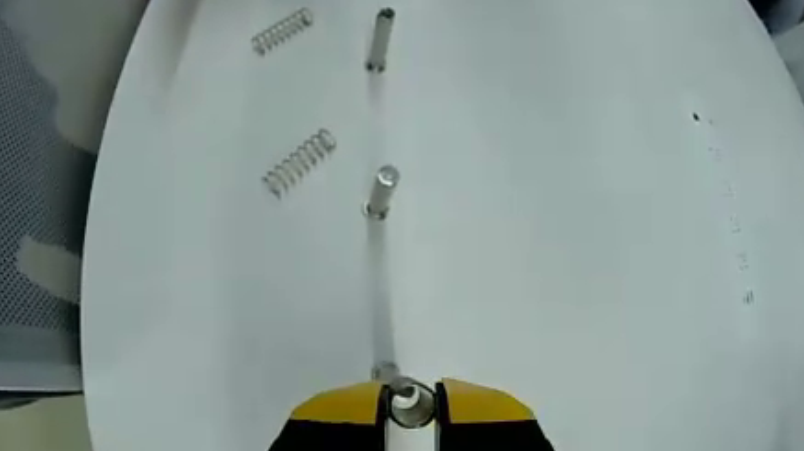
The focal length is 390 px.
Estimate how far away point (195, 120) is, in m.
0.243
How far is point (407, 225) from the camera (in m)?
0.246
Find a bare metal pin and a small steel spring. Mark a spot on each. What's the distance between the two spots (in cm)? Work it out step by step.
Bare metal pin: pixel (376, 63), depth ≈ 27.1 cm
Small steel spring: pixel (319, 146), depth ≈ 25.2 cm
Gap in the image plane ≈ 7.5 cm
Depth gap = 27.1 - 25.2 = 1.9 cm
Distance = sqrt(gap in the image plane^2 + depth gap^2) = sqrt(7.5^2 + 1.9^2) = 7.7 cm
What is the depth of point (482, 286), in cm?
24.3
